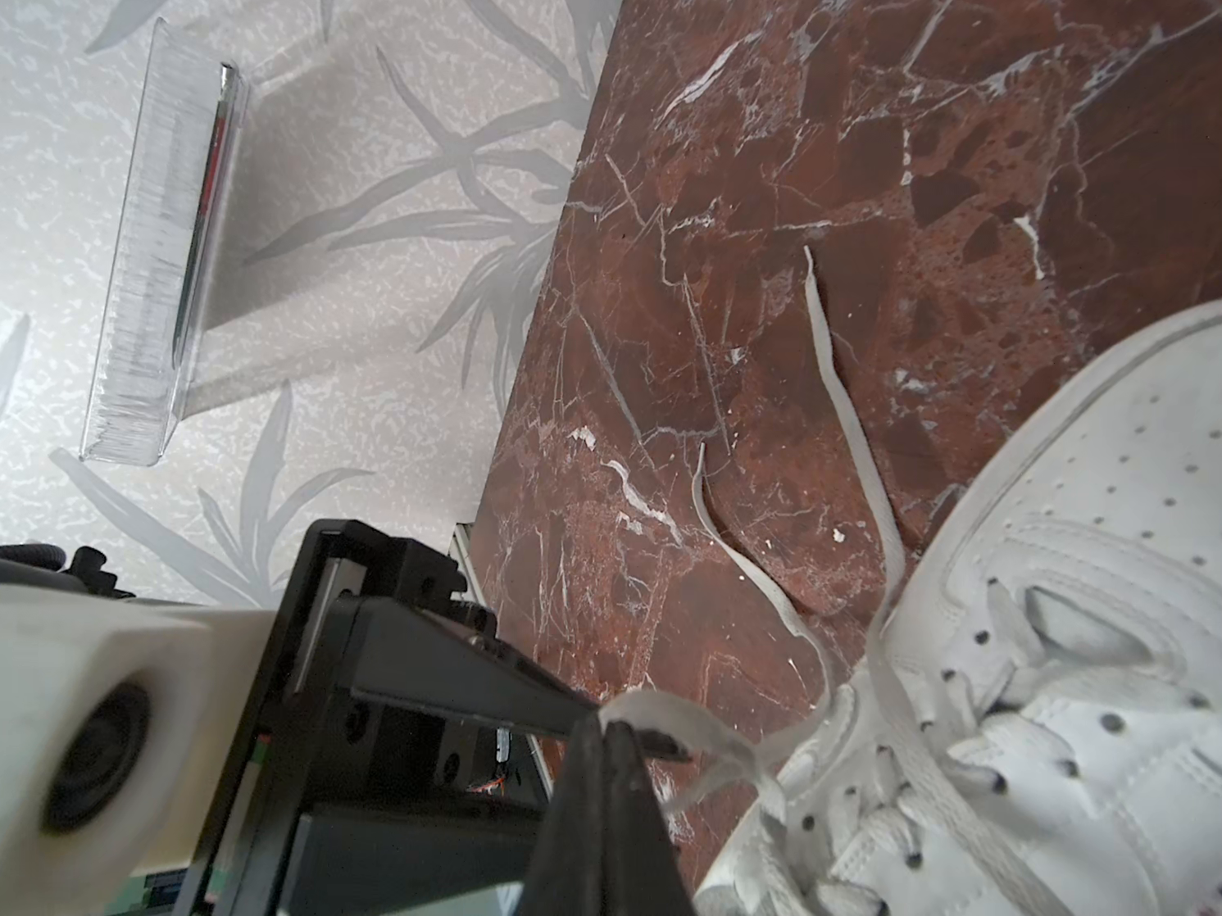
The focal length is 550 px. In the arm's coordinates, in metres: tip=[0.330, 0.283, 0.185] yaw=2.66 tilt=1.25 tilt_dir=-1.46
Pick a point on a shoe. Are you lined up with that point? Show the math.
Shoe: at (1115, 705)
Where the gripper would land, going straight down: (909, 729)
Error right in the picture ≈ 0.040 m
Error up in the picture ≈ 0.005 m
Picture right, in the arm's axes = (cos(yaw), sin(yaw)) = (cos(2.66), sin(2.66)) = (-0.886, 0.463)
Picture up, in the arm's axes = (-sin(yaw), cos(yaw)) = (-0.463, -0.886)
Move = error right × picture right + error up × picture up = 0.040 × (-0.886, 0.463) + 0.005 × (-0.463, -0.886) = (-0.038, 0.014) m
New position = tip + move = (0.330, 0.283) + (-0.038, 0.014) = (0.292, 0.297) m
Distance to move = √((-0.038)² + 0.014²) = 0.040 m
Lined up (within 0.02 m)? 0.040 ≥ 0.02, so no
